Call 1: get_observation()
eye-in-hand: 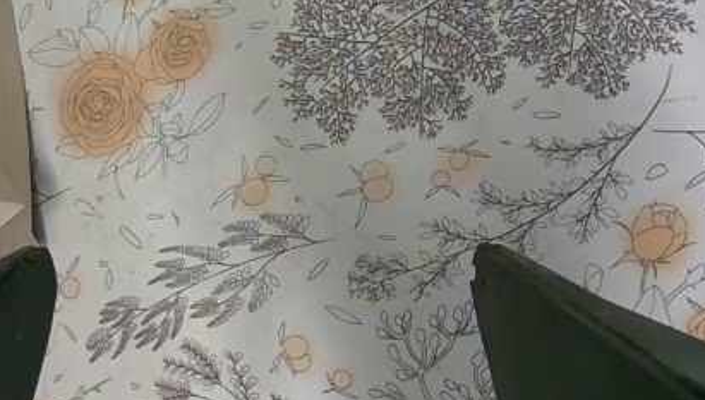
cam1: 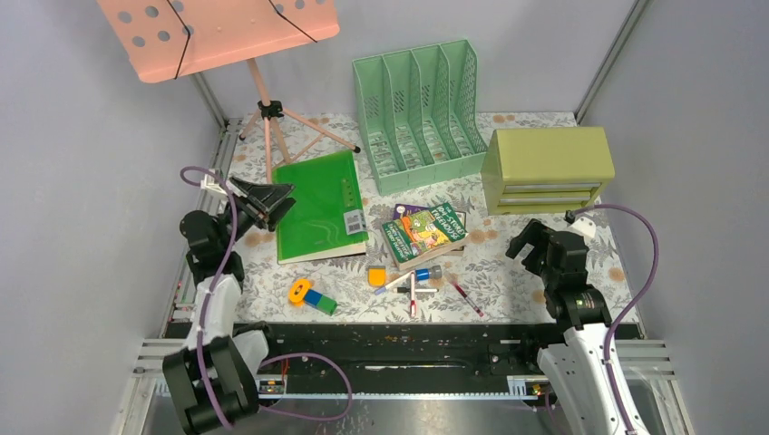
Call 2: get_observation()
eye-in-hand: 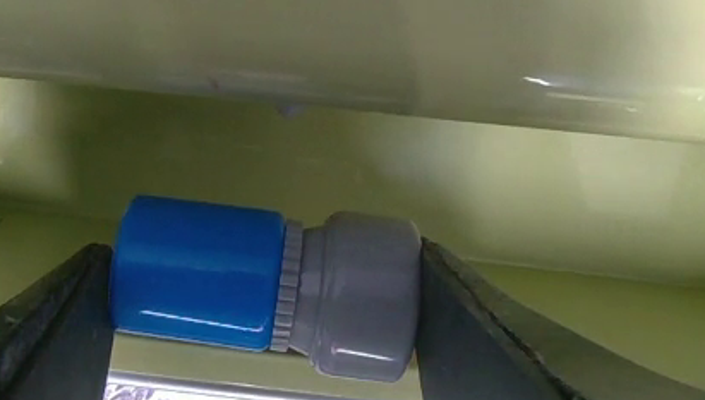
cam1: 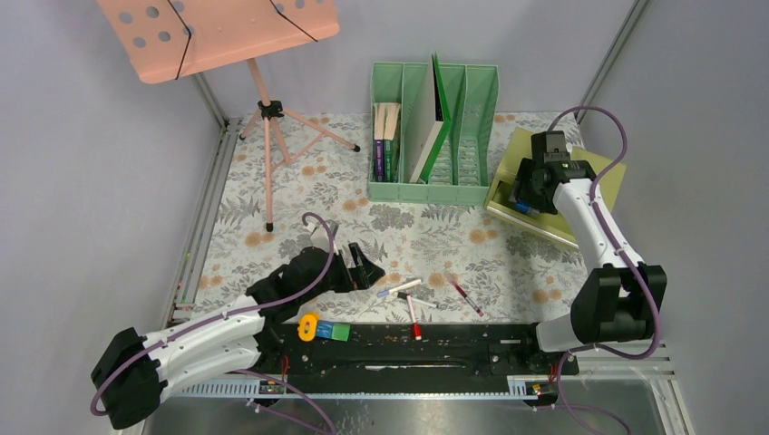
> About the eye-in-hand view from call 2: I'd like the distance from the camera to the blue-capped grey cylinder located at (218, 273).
around 13.4 cm
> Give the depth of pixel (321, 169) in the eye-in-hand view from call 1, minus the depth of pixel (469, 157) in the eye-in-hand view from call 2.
6.5 cm
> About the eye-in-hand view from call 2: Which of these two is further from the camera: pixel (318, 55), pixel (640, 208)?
pixel (640, 208)
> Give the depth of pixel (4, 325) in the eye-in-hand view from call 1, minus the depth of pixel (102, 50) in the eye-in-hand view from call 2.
2.1 cm
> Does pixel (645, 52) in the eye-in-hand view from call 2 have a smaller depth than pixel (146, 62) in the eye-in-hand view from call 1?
yes
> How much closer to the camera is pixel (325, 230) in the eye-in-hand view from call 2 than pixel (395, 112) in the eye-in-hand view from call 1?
13.1 cm
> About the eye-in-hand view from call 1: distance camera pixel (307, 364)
around 27.5 cm
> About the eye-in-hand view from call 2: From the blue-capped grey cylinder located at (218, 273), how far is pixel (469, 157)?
around 10.1 cm
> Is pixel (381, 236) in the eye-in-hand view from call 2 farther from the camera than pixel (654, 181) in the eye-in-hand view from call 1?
no
